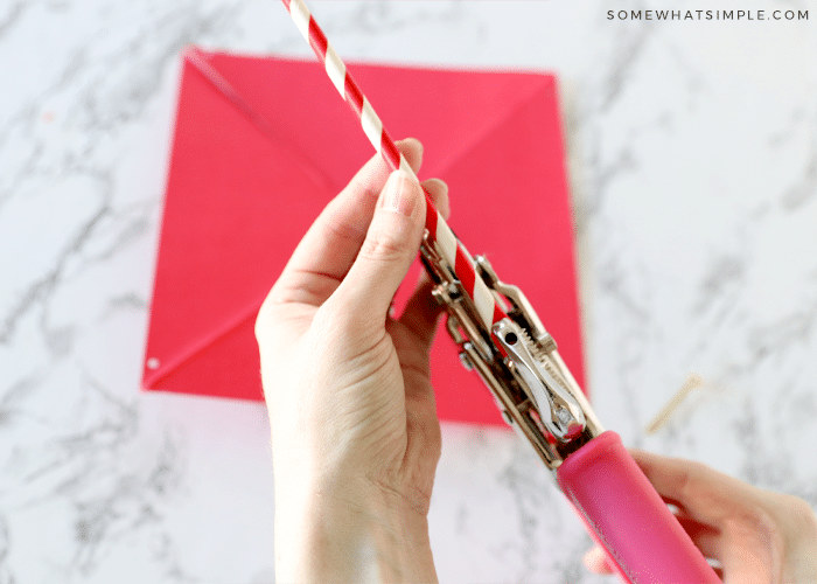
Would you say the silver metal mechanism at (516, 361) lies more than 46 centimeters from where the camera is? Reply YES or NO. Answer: NO
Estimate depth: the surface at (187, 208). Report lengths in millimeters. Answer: 425 millimeters
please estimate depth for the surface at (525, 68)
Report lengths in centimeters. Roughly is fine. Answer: 45 centimeters
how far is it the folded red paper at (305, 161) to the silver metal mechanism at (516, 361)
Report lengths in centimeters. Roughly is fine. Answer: 15 centimeters
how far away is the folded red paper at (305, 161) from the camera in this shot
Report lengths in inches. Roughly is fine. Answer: 17 inches
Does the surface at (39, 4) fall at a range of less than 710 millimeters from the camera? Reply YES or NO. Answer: YES
